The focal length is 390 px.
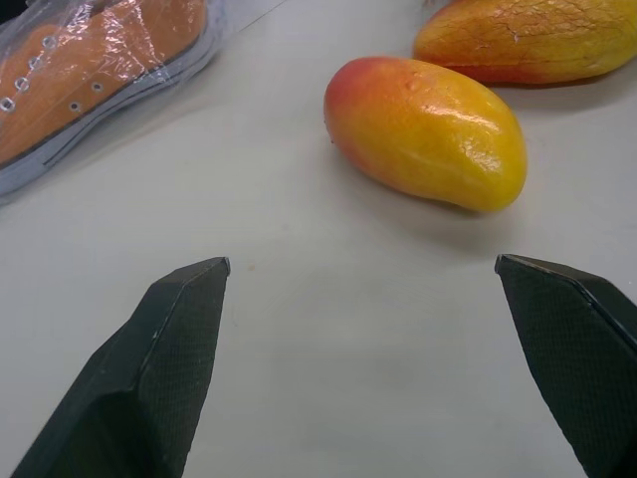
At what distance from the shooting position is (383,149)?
6.68 inches

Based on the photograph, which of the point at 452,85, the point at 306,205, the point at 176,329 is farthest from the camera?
the point at 306,205

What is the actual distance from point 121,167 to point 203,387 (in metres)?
0.267

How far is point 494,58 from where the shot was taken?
198mm

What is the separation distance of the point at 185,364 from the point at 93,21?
33.9 cm

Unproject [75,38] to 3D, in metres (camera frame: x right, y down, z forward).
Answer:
(-0.188, -0.158, 0.301)

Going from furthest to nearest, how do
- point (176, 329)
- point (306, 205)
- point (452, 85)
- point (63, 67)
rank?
point (63, 67), point (306, 205), point (452, 85), point (176, 329)

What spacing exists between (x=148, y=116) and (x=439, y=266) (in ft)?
0.908

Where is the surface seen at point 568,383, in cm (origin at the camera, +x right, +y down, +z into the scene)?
(4.8, 2.7, 7.4)

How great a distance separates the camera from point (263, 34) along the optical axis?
0.354 meters

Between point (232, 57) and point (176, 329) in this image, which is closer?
point (176, 329)

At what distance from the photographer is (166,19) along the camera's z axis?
0.297m

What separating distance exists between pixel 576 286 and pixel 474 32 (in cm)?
17.1

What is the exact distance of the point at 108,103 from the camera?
0.300 metres

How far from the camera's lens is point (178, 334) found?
69 millimetres

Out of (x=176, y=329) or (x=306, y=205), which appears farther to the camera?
(x=306, y=205)

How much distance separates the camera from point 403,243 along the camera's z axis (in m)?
0.182

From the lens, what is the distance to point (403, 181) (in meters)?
0.173

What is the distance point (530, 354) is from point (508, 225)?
0.323ft

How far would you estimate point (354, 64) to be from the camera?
18.7 centimetres

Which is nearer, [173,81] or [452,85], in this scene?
[452,85]

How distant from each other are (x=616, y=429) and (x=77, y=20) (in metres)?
0.395

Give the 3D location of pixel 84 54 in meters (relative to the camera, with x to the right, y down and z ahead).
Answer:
(-0.178, -0.143, 0.296)
